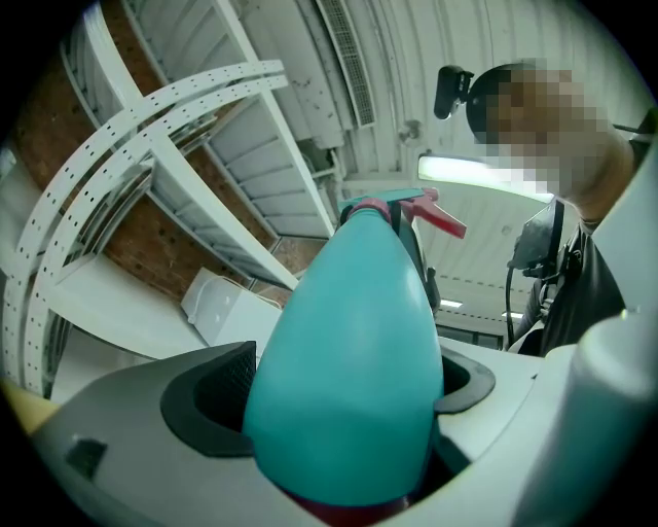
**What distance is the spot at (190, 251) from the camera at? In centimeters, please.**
78

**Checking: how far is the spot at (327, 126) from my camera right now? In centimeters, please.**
101

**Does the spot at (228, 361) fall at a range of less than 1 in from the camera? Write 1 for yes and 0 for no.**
0

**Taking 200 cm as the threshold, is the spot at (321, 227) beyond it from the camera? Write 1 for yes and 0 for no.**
0

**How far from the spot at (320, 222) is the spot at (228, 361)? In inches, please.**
38

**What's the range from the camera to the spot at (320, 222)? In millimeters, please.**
971

